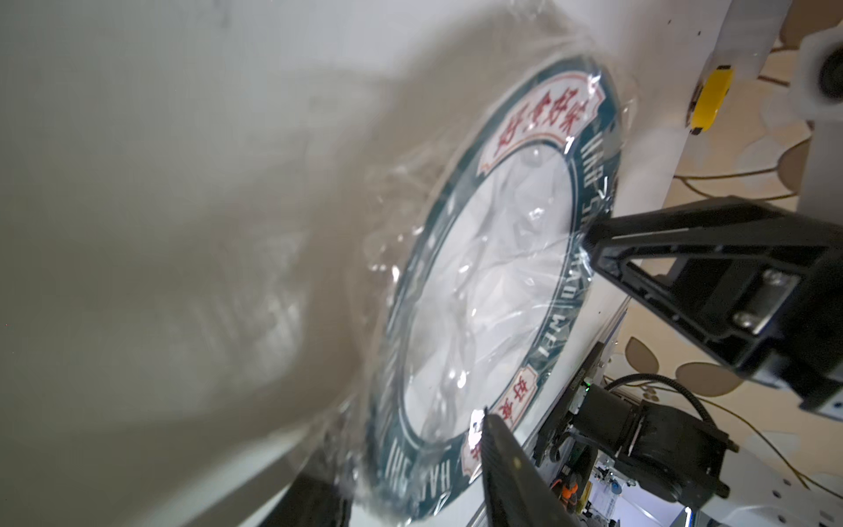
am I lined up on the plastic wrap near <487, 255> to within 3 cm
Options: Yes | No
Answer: No
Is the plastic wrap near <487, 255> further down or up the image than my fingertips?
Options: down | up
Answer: up
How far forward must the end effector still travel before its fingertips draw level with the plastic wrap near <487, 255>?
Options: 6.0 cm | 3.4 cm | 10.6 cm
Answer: 3.4 cm
